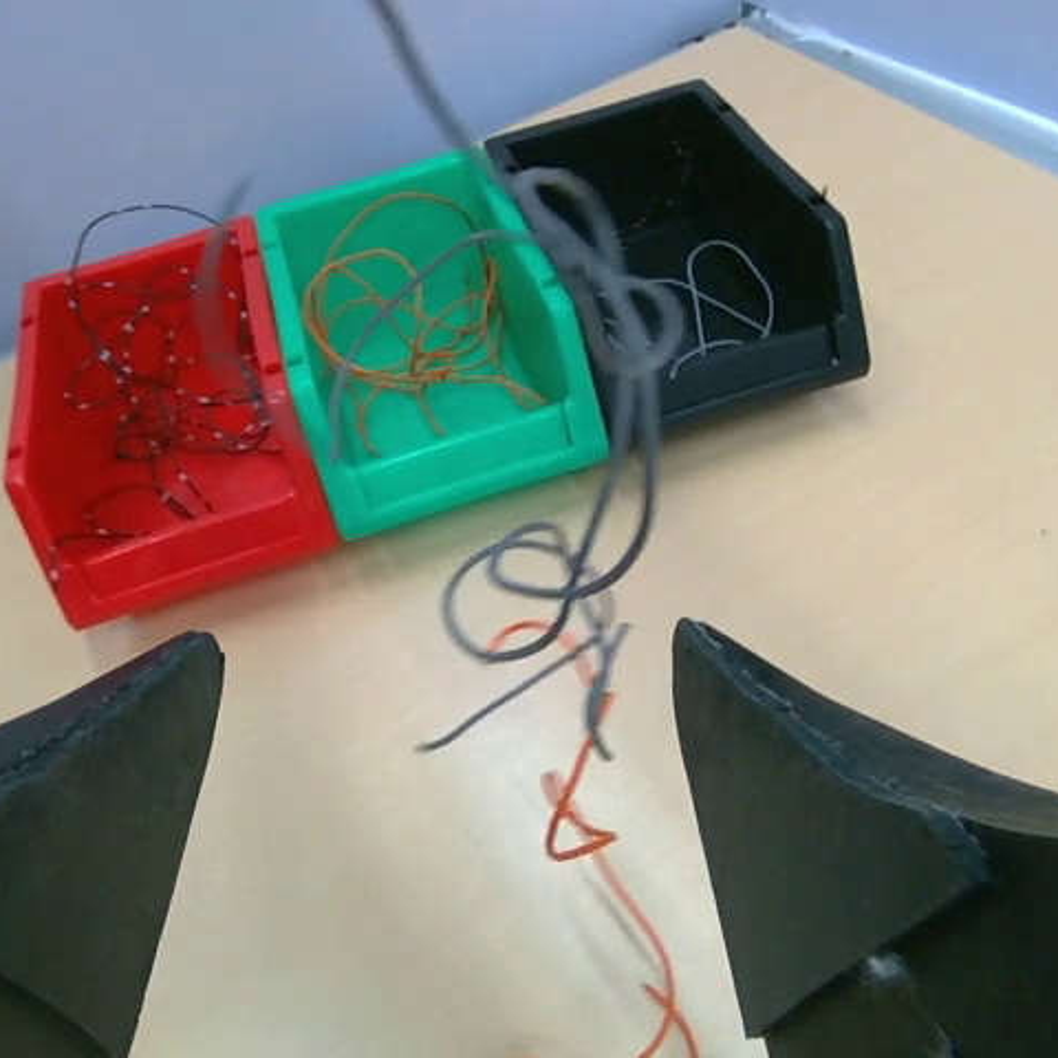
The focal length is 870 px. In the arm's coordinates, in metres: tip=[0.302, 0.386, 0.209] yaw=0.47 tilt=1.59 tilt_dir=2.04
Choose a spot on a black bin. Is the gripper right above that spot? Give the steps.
Black bin: pixel (693, 186)
Spot straight below the gripper: (540, 954)
Error right in the picture ~ 0.108 m
Error up in the picture ~ 0.359 m
Picture right, in the arm's axes = (cos(yaw), sin(yaw)) = (cos(0.47), sin(0.47)) = (0.892, 0.453)
Picture up, in the arm's axes = (-sin(yaw), cos(yaw)) = (-0.453, 0.892)
Move = error right * picture right + error up * picture up = 0.108 * (0.892, 0.453) + 0.359 * (-0.453, 0.892) = (-0.066, 0.369) m
Goal = tip + move = (0.302, 0.386) + (-0.066, 0.369) = (0.236, 0.755) m
Distance to move = sqrt((-0.066)**2 + 0.369**2) = 0.375 m
Lined up (within 0.02 m)? 0.375 >= 0.02, so no
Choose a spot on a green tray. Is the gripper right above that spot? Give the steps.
Green tray: pixel (497, 446)
Spot straight below the gripper: (540, 954)
Error right in the picture ~ -0.003 m
Error up in the picture ~ 0.186 m
Picture right, in the arm's axes = (cos(yaw), sin(yaw)) = (cos(0.47), sin(0.47)) = (0.892, 0.453)
Picture up, in the arm's axes = (-sin(yaw), cos(yaw)) = (-0.453, 0.892)
Move = error right * picture right + error up * picture up = -0.003 * (0.892, 0.453) + 0.186 * (-0.453, 0.892) = (-0.087, 0.165) m
Goal = tip + move = (0.302, 0.386) + (-0.087, 0.165) = (0.215, 0.551) m
Distance to move = sqrt((-0.087)**2 + 0.165**2) = 0.187 m
Lined up (within 0.02 m)? 0.187 >= 0.02, so no
